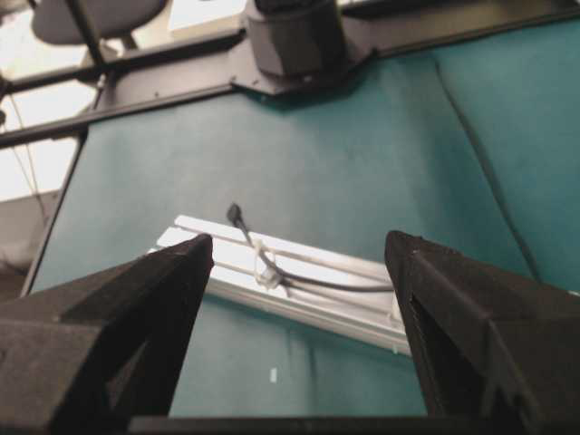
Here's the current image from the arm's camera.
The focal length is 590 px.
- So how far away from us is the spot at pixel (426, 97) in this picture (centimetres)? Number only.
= 69.6
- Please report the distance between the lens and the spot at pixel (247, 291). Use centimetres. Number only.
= 50.8
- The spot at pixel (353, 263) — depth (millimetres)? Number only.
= 502
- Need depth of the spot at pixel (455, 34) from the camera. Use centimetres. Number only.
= 77.7
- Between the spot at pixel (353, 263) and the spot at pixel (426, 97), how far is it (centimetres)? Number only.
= 28.7
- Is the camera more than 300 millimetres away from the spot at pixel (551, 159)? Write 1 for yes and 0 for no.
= 1
